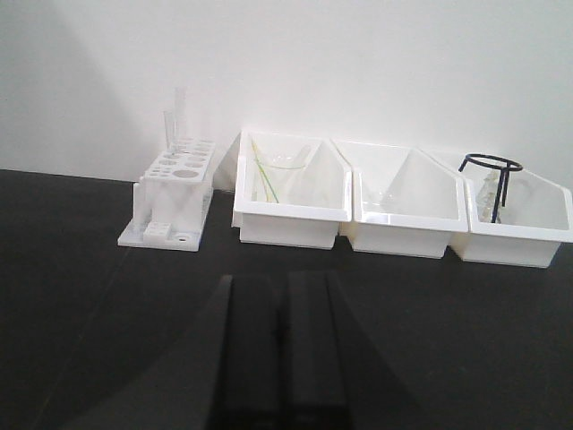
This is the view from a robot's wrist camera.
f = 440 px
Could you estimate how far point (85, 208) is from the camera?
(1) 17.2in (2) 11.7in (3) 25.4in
(3)
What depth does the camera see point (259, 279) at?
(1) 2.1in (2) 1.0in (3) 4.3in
(3)
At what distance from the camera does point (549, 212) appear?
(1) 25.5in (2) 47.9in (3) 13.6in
(1)
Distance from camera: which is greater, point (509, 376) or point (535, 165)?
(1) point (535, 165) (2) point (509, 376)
(1)
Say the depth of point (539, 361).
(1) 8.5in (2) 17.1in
(2)
